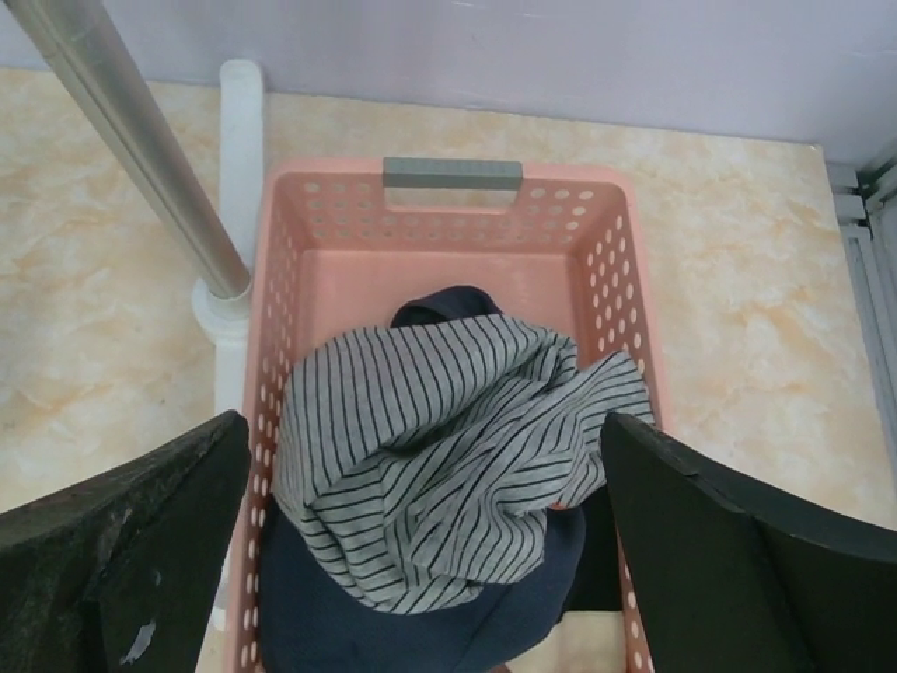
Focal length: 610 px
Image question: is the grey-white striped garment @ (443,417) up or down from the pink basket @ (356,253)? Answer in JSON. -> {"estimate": "down"}
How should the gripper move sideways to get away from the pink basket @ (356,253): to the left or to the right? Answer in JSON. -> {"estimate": "right"}
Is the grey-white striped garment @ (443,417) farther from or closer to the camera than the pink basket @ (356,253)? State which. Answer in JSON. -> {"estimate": "closer"}
